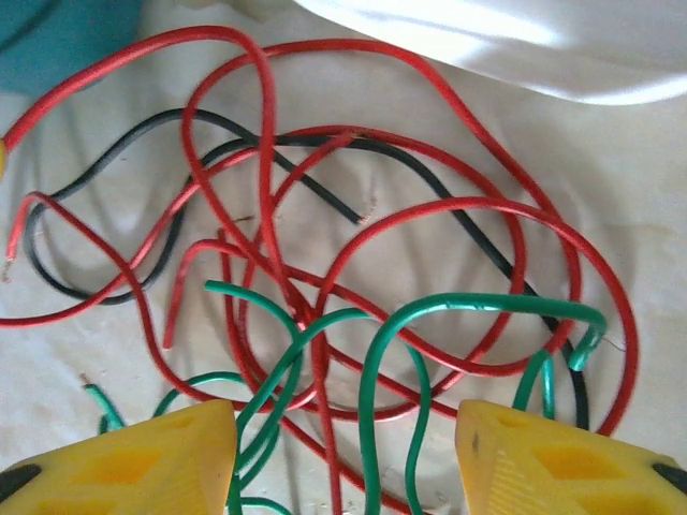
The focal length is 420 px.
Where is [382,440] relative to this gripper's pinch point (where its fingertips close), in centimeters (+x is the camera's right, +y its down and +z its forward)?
(1.2, 2.2, 4.3)

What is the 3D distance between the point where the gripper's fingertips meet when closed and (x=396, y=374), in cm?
4.3

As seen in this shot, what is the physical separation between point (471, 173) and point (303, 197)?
53mm

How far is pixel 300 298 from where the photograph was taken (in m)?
0.129

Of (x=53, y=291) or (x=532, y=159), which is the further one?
(x=53, y=291)

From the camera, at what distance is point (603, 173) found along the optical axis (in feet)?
0.366

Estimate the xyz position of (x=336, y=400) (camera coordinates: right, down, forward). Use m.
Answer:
(-0.002, 0.046, 0.140)

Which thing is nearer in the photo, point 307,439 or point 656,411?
point 656,411

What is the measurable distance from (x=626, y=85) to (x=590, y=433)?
3.35 inches

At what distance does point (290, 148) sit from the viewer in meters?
0.137

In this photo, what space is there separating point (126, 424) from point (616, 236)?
0.604 ft

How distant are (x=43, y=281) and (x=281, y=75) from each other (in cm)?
13.1

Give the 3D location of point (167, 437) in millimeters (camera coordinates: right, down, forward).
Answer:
(-30, 30, 73)

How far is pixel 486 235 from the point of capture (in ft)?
0.399

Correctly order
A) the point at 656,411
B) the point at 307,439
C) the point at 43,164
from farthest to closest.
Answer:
the point at 43,164 → the point at 307,439 → the point at 656,411

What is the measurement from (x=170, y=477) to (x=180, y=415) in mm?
22

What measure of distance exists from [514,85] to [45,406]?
0.711 feet

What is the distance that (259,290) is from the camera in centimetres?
14.5

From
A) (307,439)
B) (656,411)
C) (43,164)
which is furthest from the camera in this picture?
(43,164)

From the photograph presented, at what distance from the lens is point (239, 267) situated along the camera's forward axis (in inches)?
5.75

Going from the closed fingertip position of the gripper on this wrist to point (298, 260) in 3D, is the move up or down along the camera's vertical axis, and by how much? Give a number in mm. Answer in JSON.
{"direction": "up", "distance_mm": 36}

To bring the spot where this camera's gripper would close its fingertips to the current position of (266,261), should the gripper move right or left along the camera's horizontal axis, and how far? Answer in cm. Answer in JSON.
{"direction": "left", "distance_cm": 2.5}

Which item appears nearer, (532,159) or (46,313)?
(532,159)

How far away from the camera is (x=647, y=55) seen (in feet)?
0.339

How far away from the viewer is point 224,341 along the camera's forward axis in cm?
15.1

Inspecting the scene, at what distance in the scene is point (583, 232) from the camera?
0.114m

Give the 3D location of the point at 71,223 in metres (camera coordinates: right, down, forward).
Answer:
(-0.101, -0.014, 0.155)
